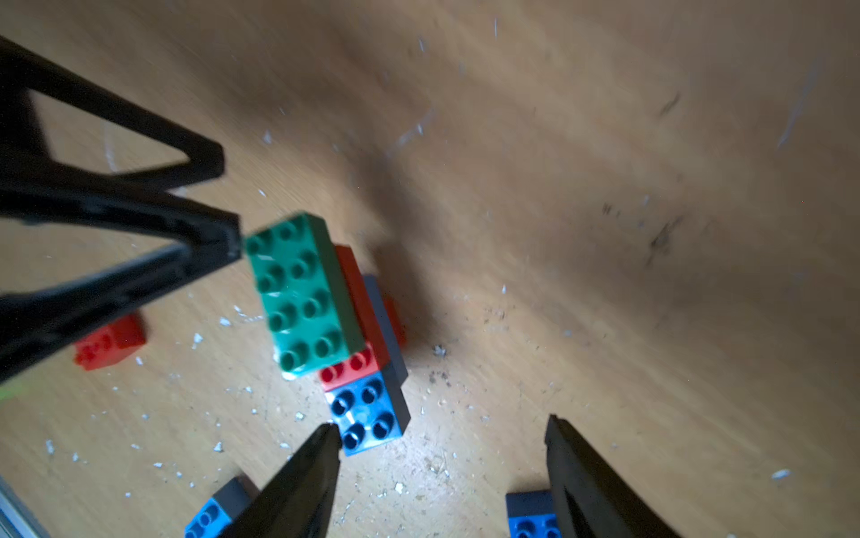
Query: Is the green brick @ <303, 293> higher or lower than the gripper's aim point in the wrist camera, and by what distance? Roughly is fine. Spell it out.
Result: Two centimetres up
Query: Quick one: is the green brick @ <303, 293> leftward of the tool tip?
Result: Yes
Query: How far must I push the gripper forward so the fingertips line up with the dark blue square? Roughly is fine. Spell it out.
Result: Four centimetres
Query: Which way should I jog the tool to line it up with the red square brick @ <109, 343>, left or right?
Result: Left
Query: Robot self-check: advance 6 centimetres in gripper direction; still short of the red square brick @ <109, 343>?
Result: Yes
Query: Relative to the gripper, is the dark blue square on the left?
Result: Yes
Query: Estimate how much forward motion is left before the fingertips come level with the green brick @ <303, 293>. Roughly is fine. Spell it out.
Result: Five centimetres
